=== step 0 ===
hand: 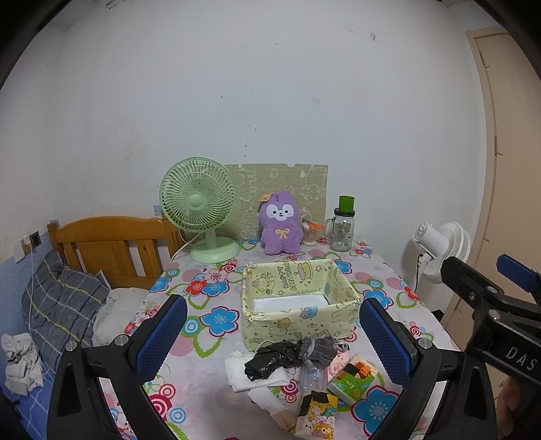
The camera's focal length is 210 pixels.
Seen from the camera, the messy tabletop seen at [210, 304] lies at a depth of 18 inches.
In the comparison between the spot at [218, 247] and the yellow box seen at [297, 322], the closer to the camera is the yellow box seen at [297, 322].
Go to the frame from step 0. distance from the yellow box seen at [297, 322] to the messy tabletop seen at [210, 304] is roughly 9 inches
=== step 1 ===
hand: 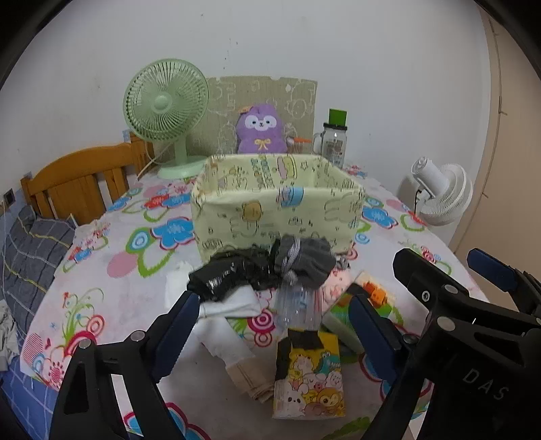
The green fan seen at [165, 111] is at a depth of 14 inches.
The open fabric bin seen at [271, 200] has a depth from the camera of 8 inches.
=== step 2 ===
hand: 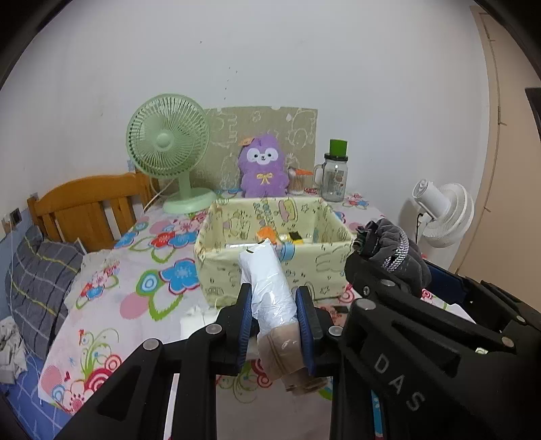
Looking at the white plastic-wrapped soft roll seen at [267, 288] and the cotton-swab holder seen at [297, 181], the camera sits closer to the white plastic-wrapped soft roll.
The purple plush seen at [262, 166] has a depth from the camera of 22 inches.
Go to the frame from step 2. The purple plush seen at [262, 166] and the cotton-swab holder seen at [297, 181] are 5 inches apart.
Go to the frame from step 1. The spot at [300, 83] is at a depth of 21 inches.
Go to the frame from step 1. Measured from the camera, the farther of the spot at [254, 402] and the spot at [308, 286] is the spot at [308, 286].
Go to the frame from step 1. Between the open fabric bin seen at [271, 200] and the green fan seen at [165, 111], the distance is 15 inches.
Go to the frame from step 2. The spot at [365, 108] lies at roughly 23 inches from the camera.
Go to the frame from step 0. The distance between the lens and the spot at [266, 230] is 27 inches.
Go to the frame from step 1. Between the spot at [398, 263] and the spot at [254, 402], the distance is 6 inches.
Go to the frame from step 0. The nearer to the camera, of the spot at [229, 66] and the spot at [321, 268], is the spot at [321, 268].
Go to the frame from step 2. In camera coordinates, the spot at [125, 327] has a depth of 9 inches.
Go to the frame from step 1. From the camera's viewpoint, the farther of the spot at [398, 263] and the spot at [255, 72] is the spot at [255, 72].
